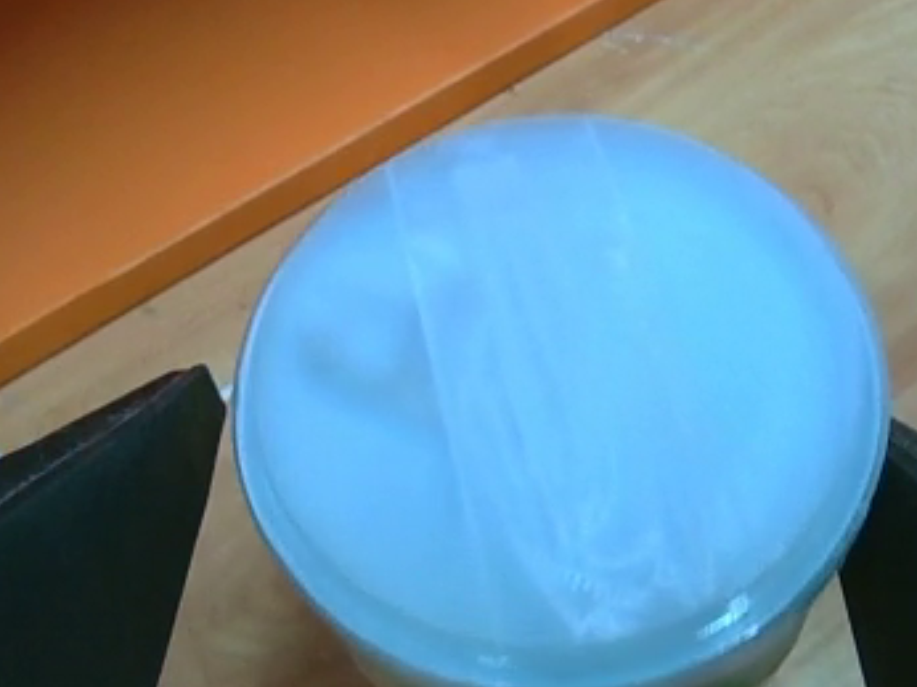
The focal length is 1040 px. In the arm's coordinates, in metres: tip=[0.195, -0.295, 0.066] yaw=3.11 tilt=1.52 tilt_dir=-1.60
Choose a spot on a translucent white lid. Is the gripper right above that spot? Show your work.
Translucent white lid: pixel (563, 385)
Where the gripper would land: (517, 411)
Error right in the image ≈ 0.008 m
Error up in the image ≈ -0.015 m (as if seen from straight overhead; perspective puts the point's pixel above the landing spot)
Image right, in the arm's axes = (cos(yaw), sin(yaw)) = (cos(3.11), sin(3.11)) = (-1.000, 0.032)
Image up, in the arm's axes = (-sin(yaw), cos(yaw)) = (-0.032, -1.000)
Move = error right × image right + error up × image up = 0.008 × (-1.000, 0.032) + (-0.015) × (-0.032, -1.000) = (-0.008, 0.015) m
Goal = tip + move = (0.195, -0.295) + (-0.008, 0.015) = (0.187, -0.280) m
Distance to move = √((-0.008)² + 0.015²) = 0.017 m
Lined up (within 0.02 m)? 0.017 < 0.02, so yes
